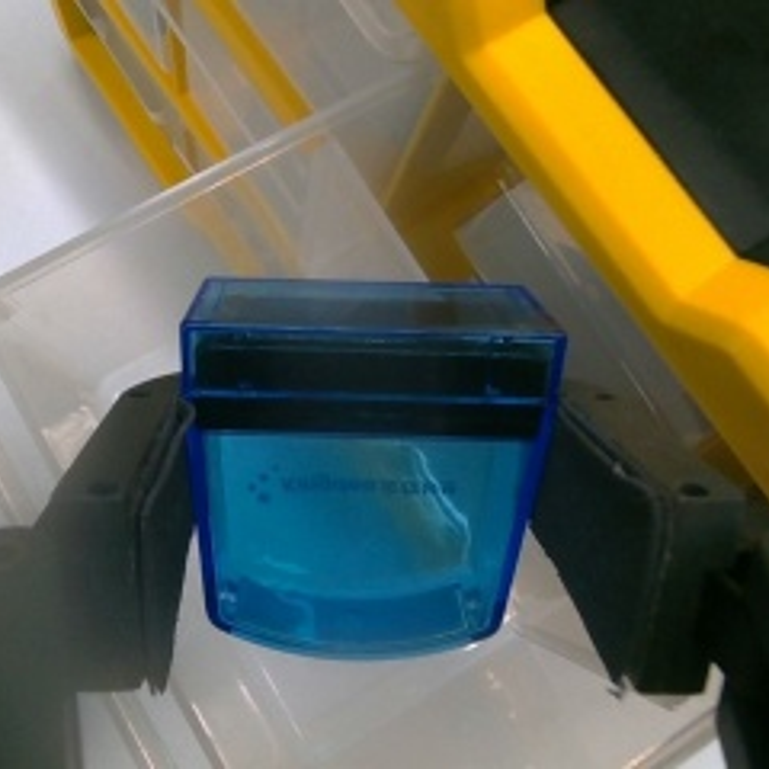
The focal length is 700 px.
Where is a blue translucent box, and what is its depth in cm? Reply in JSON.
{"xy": [370, 389], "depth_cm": 8.5}
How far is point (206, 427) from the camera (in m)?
0.086
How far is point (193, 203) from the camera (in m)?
0.126
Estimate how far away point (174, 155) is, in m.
0.401
